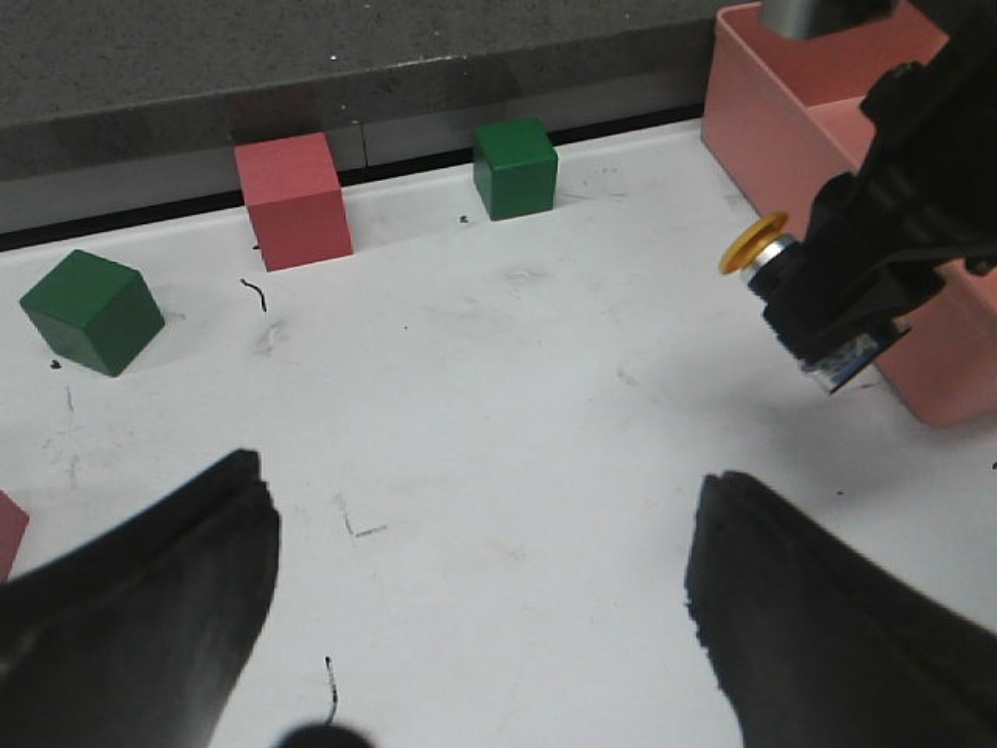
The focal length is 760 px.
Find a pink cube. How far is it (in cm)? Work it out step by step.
Location: (288, 178)
Edge pixels: (281, 139), (306, 262)
Size in the image = sqrt((306 - 281)^2 + (262 - 139)^2) = 126 px
Physical size: about 8.2 cm
Distance from the camera = focal length * physical size / size in the image = 760 * 8.2 / 126 = 49.5 cm
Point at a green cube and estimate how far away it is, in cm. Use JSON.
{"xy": [95, 310], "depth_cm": 42.8}
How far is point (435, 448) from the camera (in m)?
0.432
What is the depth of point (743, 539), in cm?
9.2
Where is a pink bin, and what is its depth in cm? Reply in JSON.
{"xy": [784, 123], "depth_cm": 49.2}
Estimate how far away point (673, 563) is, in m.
0.393
